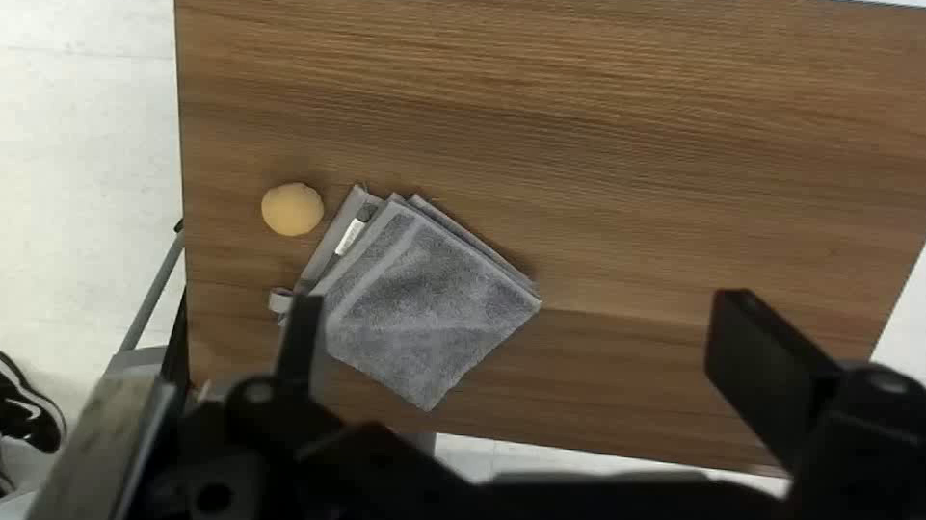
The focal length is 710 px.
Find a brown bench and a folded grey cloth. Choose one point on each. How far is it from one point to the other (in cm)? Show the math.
Brown bench: at (602, 116), depth: about 55.8 cm
Folded grey cloth: at (424, 299), depth: about 64.7 cm
Gap across the image: about 20.5 cm
Depth gap = 64.7 - 55.8 = 8.9 cm
Total distance = sqrt(gap across the image^2 + depth gap^2) = sqrt(20.5^2 + 8.9^2) = 22.3 cm
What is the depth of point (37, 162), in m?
1.427
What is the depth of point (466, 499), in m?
0.084
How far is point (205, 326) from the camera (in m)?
0.691
